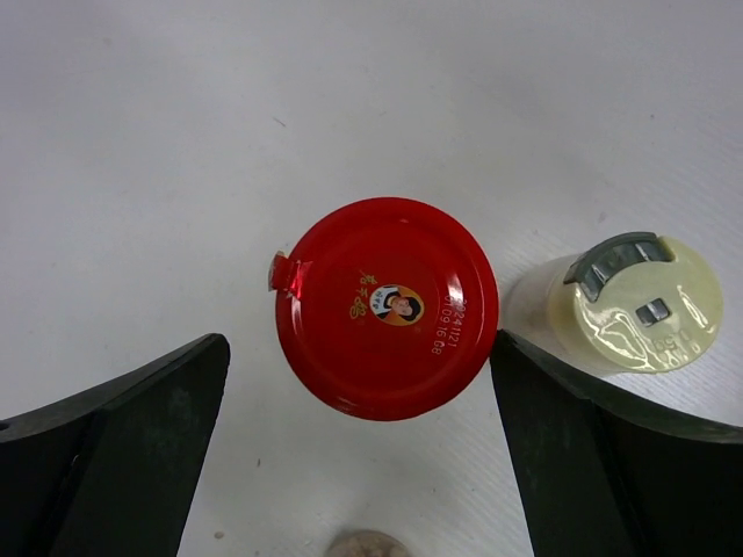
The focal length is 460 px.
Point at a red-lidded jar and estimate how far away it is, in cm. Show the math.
Position in the image: (388, 293)
Endpoints: (288, 358), (486, 259)
Span in the image = √((486 − 288)² + (358 − 259)²) = 221 px
Actual span ≈ 6.4 cm
Depth = focal length × actual span / span in the image = 460 × 6.4 / 221 = 13.3 cm
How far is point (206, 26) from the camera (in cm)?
31.3
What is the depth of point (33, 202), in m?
0.312
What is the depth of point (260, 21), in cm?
30.7
